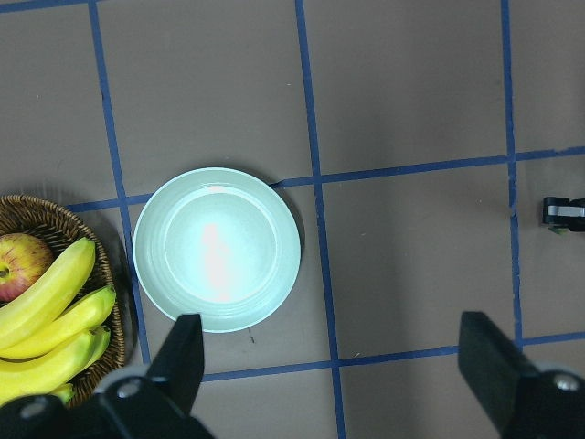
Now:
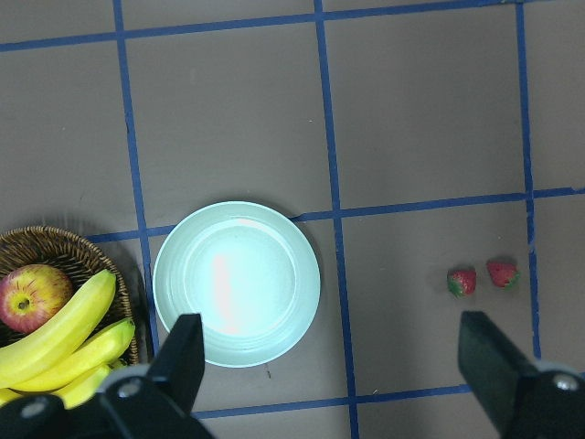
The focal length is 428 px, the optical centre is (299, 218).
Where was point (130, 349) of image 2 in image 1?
[112, 316]
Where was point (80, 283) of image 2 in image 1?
[60, 252]
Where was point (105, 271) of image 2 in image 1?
[84, 239]
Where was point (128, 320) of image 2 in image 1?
[109, 287]
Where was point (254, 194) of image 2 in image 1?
[233, 160]
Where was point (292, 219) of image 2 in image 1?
[272, 185]
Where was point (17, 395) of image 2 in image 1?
[2, 362]
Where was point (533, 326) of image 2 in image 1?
[514, 288]
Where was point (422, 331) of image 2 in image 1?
[404, 295]
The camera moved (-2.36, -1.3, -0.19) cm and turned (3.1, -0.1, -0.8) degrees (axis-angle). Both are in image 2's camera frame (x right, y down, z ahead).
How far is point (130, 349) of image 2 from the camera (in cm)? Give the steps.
Same point in image 1: (112, 316)
Lens distortion: small
Without the rotation = (112, 316) rotated by (-3.1, 0.1, 0.8) degrees = (109, 338)
Disparity in x = 109 - 130 = -21 px
Pixels from centre = 109 - 299 = -190 px
Depth = (focal length · move right - pixels from centre · move ahead) / disparity = (428 · (-2.36) - (-190) · (-0.19)) / (-21) = (-1010.08 - 36.1) / (-21) = -1046.18 / (-21) = 49.8 cm
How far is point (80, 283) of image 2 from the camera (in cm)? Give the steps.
Same point in image 1: (60, 252)
Lens distortion: small
Without the rotation = (60, 252) rotated by (-3.1, 0.1, 0.8) degrees = (59, 272)
Disparity in x = 59 - 80 = -21 px
Pixels from centre = 59 - 299 = -240 px
Depth = (focal length · move right - pixels from centre · move ahead) / disparity = (428 · (-2.36) - (-240) · (-0.19)) / (-21) = (-1010.08 - 45.6) / (-21) = -1055.68 / (-21) = 50.3 cm
